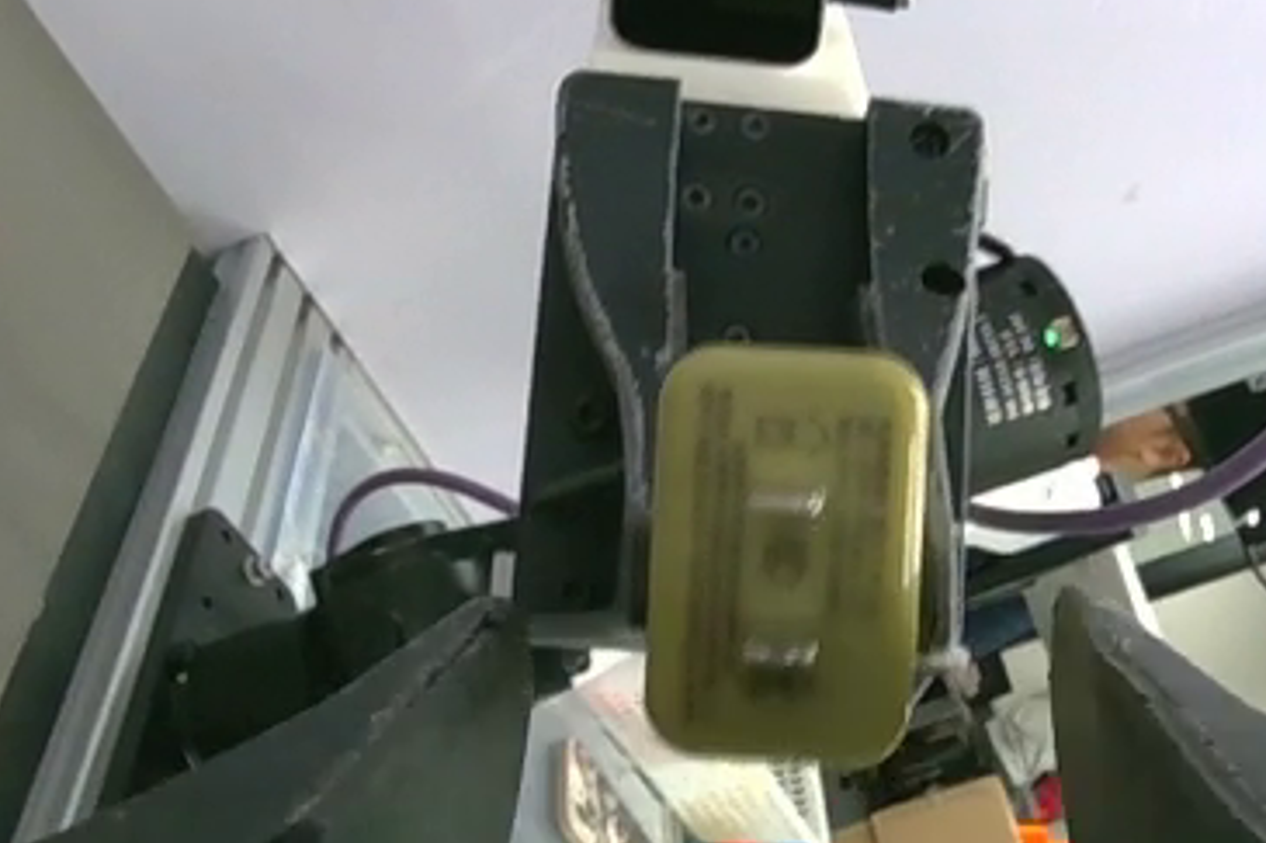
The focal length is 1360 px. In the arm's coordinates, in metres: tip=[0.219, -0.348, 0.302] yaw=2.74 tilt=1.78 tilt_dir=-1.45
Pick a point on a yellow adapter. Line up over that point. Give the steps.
Yellow adapter: at (792, 452)
Where the gripper would land: left of the picture
Gap right in the picture ≈ -0.020 m, after correcting for the viewing angle (in raw pixels, the point is right of the landing spot)
Gap up in the picture ≈ -0.012 m
Picture right, in the arm's axes = (cos(yaw), sin(yaw)) = (cos(2.74), sin(2.74)) = (-0.920, 0.391)
Picture up, in the arm's axes = (-sin(yaw), cos(yaw)) = (-0.391, -0.920)
Move = gap right * picture right + gap up * picture up = -0.020 * (-0.920, 0.391) + (-0.012) * (-0.391, -0.920) = (0.023, 0.003) m
New position = tip + move = (0.219, -0.348) + (0.023, 0.003) = (0.242, -0.345) m
Length of the move = sqrt(0.023^2 + 0.003^2) = 0.023 m
Lined up before moving (within 0.02 m)? 0.023 >= 0.02, so no
